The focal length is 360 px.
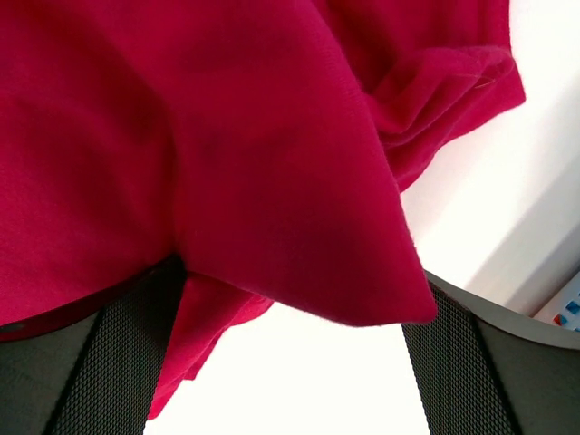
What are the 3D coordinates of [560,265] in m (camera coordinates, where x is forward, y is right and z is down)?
(0.221, 0.169, 0.030)

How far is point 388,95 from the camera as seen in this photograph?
0.398 ft

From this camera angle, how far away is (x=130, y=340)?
99 mm

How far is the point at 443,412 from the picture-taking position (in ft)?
0.32

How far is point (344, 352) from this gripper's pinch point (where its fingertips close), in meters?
0.10

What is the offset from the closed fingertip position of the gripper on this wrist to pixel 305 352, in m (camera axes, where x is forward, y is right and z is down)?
(0.059, 0.011, 0.061)

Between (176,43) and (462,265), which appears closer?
(176,43)

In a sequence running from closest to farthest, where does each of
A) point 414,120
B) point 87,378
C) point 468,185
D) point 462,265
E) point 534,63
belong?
point 87,378 → point 414,120 → point 534,63 → point 468,185 → point 462,265

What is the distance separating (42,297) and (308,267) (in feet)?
0.30

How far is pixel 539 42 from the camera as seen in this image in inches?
5.83

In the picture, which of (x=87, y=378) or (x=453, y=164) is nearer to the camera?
(x=87, y=378)

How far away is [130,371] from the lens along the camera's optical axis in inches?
3.92

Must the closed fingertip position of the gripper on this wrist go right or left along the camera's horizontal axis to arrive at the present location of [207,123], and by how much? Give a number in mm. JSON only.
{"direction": "left", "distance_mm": 23}

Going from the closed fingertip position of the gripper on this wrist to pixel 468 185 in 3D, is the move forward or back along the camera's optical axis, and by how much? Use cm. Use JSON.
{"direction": "forward", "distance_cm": 2.6}

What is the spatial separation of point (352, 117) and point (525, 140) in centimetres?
11.9

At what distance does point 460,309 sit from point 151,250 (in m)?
0.10

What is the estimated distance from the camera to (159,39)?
10.3 cm

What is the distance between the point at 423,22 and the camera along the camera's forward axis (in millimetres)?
122

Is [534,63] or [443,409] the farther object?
[534,63]

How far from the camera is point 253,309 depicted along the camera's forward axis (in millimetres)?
152

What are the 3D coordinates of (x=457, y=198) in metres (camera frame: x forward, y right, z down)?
(0.178, 0.083, -0.009)

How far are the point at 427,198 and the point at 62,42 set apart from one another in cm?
15.7

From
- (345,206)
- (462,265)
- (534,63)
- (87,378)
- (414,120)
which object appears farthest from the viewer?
(462,265)

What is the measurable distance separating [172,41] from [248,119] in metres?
0.03

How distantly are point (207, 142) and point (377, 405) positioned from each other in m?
0.23

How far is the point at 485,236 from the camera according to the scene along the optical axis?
0.640 ft

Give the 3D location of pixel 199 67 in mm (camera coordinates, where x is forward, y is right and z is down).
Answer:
(106, -27, -45)
